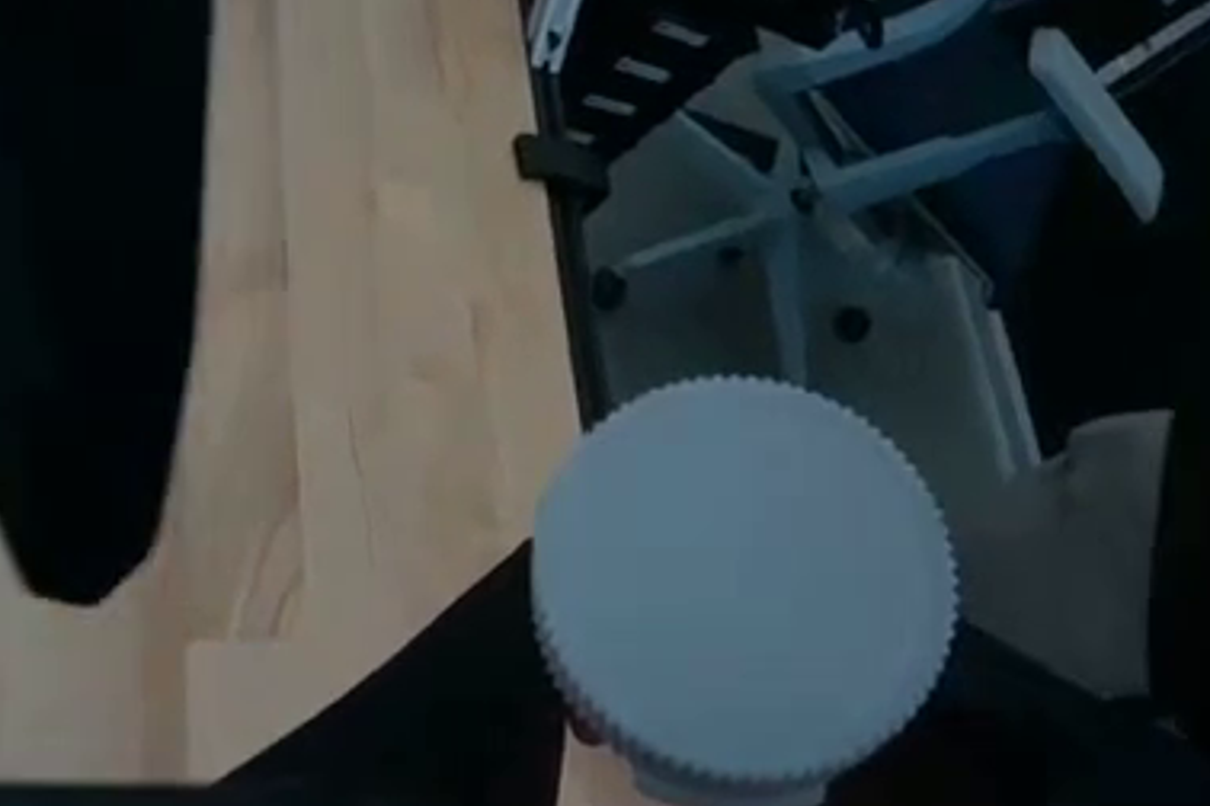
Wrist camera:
required jaw opening for the white ribbed cap:
0.029 m
range to the white ribbed cap:
0.071 m
